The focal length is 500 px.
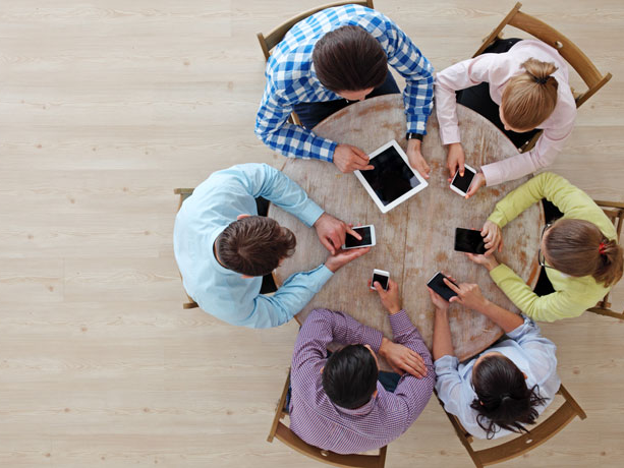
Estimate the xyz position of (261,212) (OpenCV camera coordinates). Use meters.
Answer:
(-0.22, -0.09, 2.10)

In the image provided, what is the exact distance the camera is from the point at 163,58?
8.78 ft

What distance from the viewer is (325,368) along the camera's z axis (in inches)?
69.2

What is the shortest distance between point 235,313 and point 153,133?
4.34ft

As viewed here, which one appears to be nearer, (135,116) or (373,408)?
(373,408)

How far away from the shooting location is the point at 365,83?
5.16ft

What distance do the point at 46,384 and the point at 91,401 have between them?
0.26 m

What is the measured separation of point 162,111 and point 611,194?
7.96 feet

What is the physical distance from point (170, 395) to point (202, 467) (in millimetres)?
421

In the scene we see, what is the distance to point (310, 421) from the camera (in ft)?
6.09

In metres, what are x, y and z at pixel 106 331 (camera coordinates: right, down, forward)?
(-1.11, 0.52, 2.66)

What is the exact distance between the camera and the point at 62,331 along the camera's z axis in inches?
105

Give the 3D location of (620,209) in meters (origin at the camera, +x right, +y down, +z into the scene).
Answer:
(1.30, -0.11, 2.17)

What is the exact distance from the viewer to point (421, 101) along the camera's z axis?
1.90 meters

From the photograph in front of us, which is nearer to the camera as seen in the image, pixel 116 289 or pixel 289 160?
pixel 289 160

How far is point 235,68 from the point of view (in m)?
2.69

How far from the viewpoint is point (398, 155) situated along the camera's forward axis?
1958 mm

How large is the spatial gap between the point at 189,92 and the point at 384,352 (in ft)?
5.63

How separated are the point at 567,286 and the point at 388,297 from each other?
666 mm

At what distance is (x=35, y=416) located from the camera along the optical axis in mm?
2662

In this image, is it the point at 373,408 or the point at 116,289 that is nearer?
the point at 373,408
